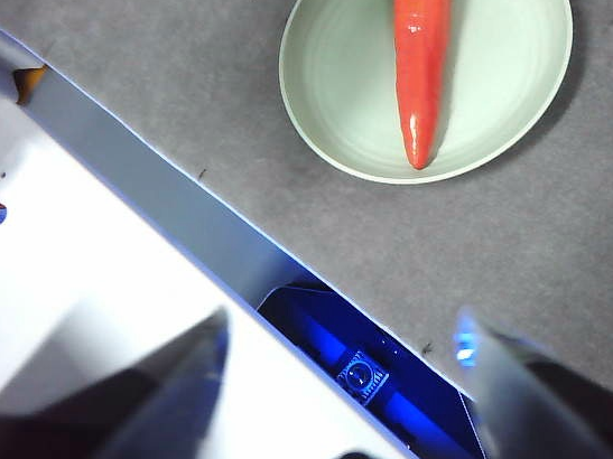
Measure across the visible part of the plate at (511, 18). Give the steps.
Physical size ≈ 19.3 cm
Edges: (279, 70), (565, 70)
Size in pixels = 565 - 279 = 286 px
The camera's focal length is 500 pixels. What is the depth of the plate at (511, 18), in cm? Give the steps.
Distance = focal length × physical size / size in pixels = 500 × 19.3 / 286 = 33.7 cm
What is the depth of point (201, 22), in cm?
42.9
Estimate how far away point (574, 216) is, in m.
0.316
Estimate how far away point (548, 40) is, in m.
0.328
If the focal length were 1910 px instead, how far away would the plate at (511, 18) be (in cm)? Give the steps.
Distance = focal length × physical size / size in pixels = 1910 × 19.3 / 286 = 128.9 cm
